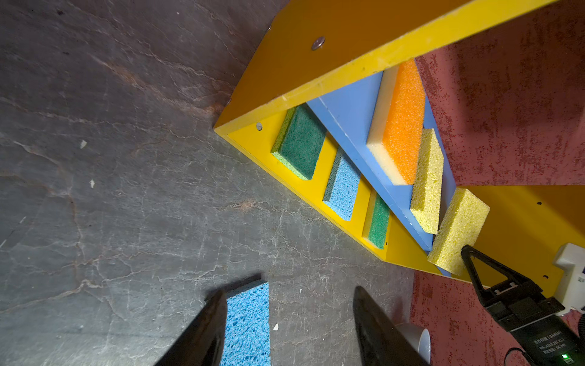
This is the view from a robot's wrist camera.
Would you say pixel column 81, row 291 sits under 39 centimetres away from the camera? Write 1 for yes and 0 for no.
1
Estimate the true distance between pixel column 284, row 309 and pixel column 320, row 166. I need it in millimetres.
213 millimetres
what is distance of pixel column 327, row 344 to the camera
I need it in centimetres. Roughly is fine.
37 centimetres
